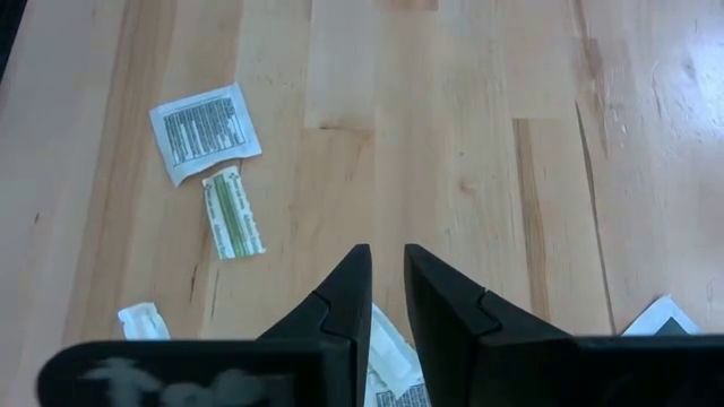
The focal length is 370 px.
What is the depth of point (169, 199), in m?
0.208
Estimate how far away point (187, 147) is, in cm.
21.5
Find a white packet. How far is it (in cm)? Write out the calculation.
Location: (205, 131)
Edges: (160, 148), (249, 118)
Size in the image = sqrt((249 - 160)^2 + (148 - 118)^2) = 94 px
Actual size: about 5.4 cm
Depth = focal length * actual size / size in the image = 370 * 5.4 / 94 = 21.3 cm
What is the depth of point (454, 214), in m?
0.213
